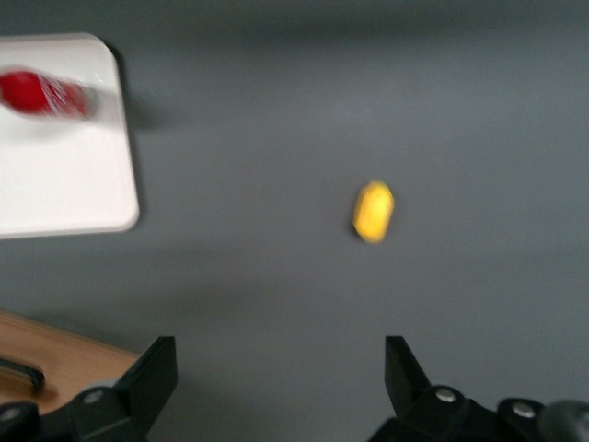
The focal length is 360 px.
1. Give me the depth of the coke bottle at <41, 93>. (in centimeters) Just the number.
39.5
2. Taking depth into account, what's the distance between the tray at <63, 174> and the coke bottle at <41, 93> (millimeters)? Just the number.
146
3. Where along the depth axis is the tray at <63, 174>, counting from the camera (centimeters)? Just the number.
50.9
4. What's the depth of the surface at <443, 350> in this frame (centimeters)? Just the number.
60.9
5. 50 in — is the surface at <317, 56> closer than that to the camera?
Yes.
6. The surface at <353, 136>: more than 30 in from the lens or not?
No.
